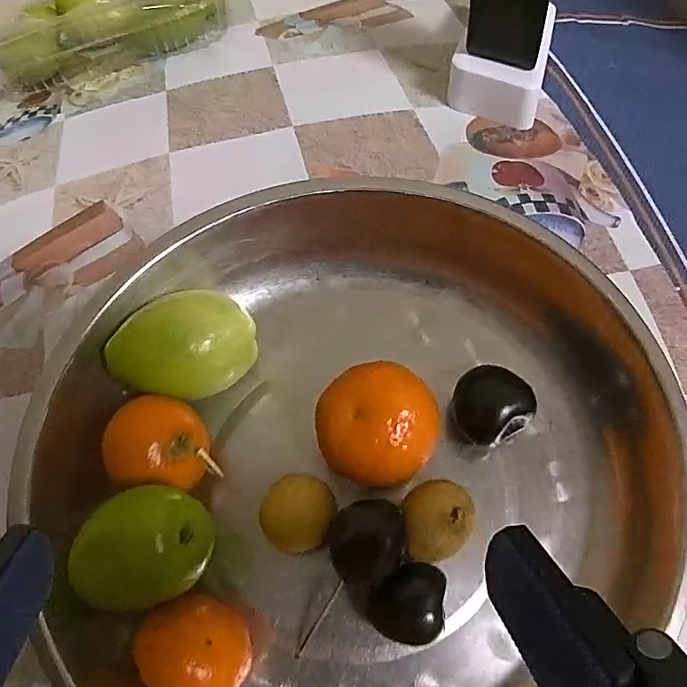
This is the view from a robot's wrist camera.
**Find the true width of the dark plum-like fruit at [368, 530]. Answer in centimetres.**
Just about 2.3 cm.

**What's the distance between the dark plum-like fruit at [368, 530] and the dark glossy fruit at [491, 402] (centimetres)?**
They're about 5.9 cm apart.

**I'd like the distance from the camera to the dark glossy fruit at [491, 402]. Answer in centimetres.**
Its depth is about 16.8 cm.

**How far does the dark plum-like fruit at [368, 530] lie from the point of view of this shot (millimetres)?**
152 mm from the camera.

